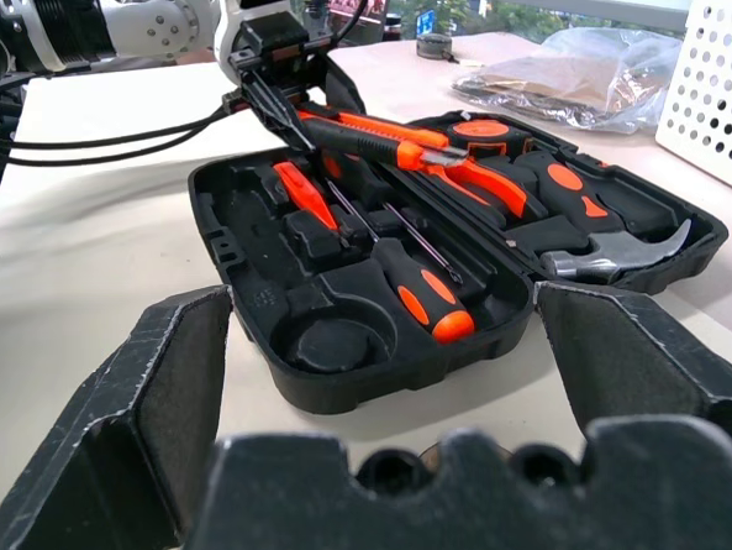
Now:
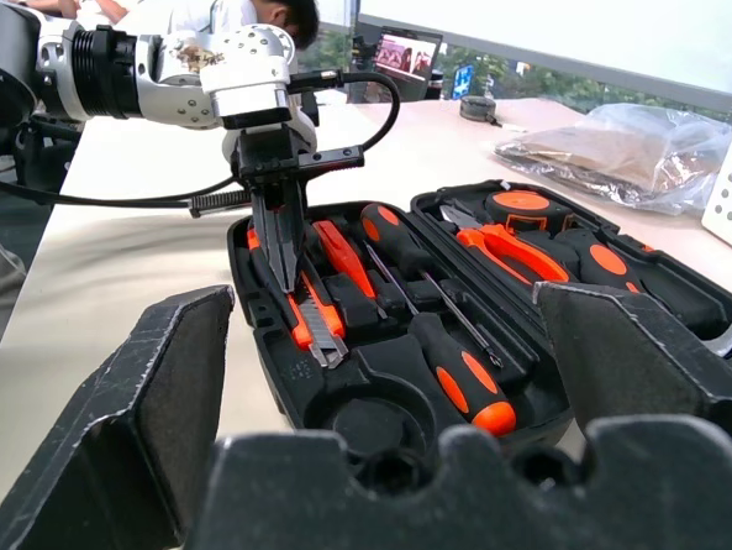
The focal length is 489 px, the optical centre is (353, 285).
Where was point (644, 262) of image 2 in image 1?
[601, 178]
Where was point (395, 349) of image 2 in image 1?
[358, 272]
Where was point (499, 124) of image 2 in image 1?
[456, 60]
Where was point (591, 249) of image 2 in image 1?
[549, 168]
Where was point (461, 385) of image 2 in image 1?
[421, 300]
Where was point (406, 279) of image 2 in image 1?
[368, 210]
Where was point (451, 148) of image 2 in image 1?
[409, 87]
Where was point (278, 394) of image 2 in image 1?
[245, 323]
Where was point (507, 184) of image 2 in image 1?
[468, 114]
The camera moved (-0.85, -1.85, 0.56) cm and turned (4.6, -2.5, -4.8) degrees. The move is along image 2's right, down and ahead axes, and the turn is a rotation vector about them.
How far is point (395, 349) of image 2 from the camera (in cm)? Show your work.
Same point in image 1: (358, 272)
Lens distortion: small
Without the rotation = (358, 272) rotated by (-4.6, 2.5, 4.8) degrees = (379, 313)
Shift in y = 313 - 349 = -36 px
Pixels from centre = 313 - 285 = 28 px
Depth = (focal length × move down - pixels from centre × move ahead) / shift = (489 × (-1.85) - 28 × 0.56) / (-36) = (-904.65 - 15.68) / (-36) = -920.33 / (-36) = 25.6 cm
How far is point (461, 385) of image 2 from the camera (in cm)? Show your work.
Same point in image 1: (421, 300)
Lens distortion: small
Without the rotation = (421, 300) rotated by (-4.6, 2.5, 4.8) degrees = (440, 346)
Shift in y = 346 - 385 = -39 px
Pixels from centre = 346 - 285 = 61 px
Depth = (focal length × move down - pixels from centre × move ahead) / shift = (489 × (-1.85) - 61 × 0.56) / (-39) = (-904.65 - 34.16) / (-39) = -938.81 / (-39) = 24.1 cm
